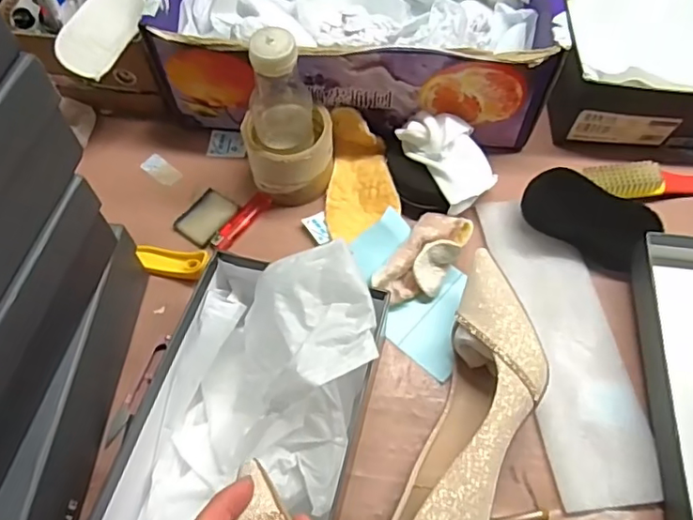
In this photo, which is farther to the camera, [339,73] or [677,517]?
[339,73]

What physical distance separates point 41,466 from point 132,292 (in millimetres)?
175

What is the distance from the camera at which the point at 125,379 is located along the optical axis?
0.53 meters

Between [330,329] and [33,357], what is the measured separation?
208mm

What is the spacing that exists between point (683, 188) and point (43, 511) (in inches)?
25.40

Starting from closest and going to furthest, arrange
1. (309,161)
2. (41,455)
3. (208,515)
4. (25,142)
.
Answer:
(208,515), (25,142), (41,455), (309,161)

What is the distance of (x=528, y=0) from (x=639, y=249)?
11.11 inches

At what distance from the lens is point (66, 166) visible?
15.53 inches

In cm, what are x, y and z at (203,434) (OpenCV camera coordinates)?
(-11.7, 14.0, 47.6)

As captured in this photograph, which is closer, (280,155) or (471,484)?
(471,484)

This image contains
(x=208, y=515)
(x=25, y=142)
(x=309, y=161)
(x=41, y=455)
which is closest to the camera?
(x=208, y=515)

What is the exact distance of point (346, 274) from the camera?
1.430 ft

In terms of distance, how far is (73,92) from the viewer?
665 mm

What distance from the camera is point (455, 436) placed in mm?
488

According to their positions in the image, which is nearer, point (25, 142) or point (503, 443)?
point (25, 142)

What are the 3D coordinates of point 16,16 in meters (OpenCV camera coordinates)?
(-0.367, -0.271, 0.606)

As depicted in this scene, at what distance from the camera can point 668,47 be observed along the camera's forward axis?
64.0 cm

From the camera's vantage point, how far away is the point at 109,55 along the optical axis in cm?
56.4

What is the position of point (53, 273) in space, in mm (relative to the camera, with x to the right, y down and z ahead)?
(-205, 9, 396)

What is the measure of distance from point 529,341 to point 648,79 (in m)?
0.36

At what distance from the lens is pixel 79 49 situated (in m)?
0.55

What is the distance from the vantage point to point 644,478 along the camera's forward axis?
18.93 inches

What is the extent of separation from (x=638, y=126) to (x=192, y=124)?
0.49m
